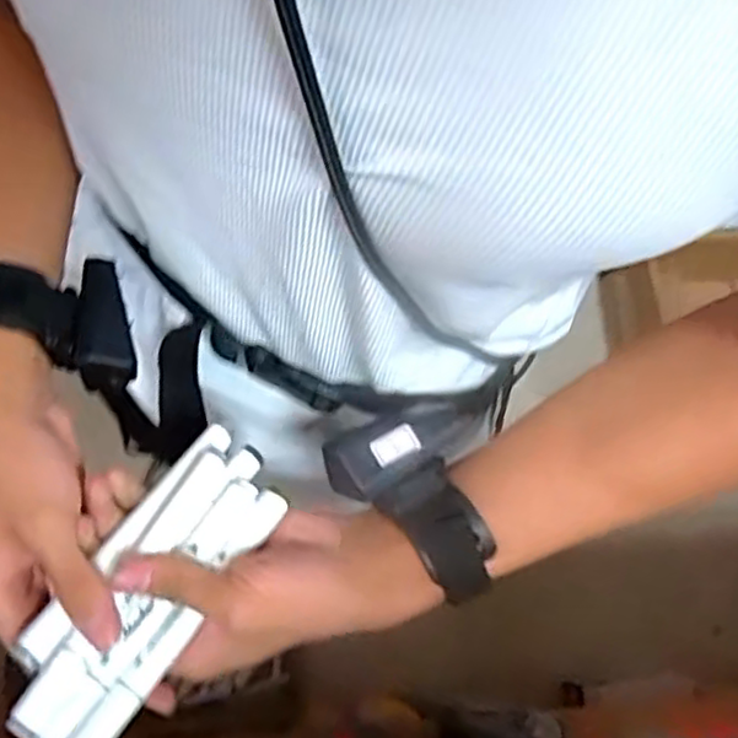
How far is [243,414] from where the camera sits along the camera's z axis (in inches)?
19.81

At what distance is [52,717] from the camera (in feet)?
1.10

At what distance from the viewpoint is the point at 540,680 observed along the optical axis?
1.41 meters

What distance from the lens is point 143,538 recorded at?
0.38 metres

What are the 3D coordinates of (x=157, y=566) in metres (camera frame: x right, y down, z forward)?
(-0.098, 0.091, 0.364)

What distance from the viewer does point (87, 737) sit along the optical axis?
347mm

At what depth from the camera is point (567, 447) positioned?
40.7 cm

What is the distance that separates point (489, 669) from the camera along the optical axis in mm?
1410

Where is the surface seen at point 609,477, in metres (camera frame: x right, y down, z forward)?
(0.109, 0.050, 0.396)

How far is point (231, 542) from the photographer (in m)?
0.40

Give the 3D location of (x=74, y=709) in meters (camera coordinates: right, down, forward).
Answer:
(-0.132, 0.150, 0.347)

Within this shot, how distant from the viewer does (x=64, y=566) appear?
0.34 meters
